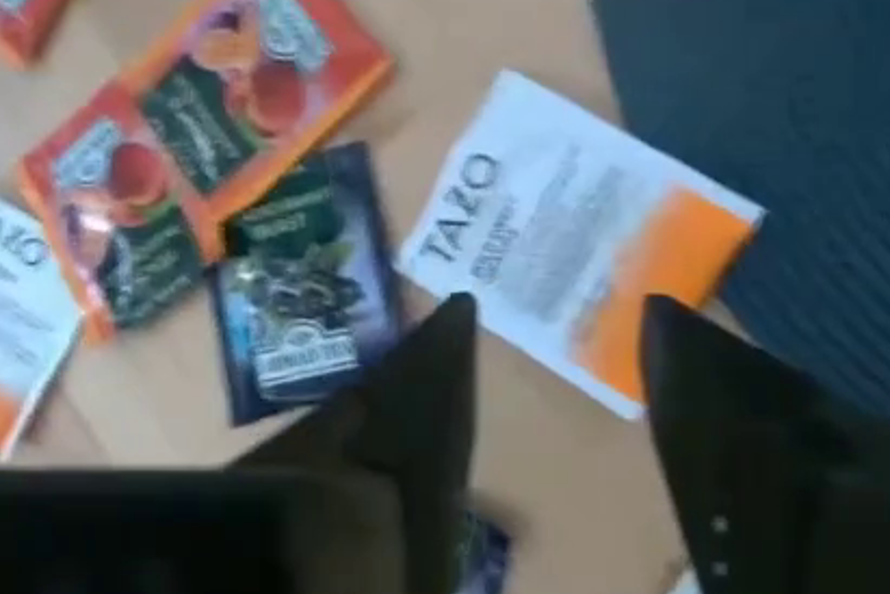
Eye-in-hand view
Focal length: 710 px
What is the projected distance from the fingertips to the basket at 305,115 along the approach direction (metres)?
This photo doesn't show any basket.
Where in the image do you see a white-and-orange sachet, and how far from the camera (in metres)?
568,265, 0.194 m
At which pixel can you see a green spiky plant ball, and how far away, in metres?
This photo doesn't show any green spiky plant ball.
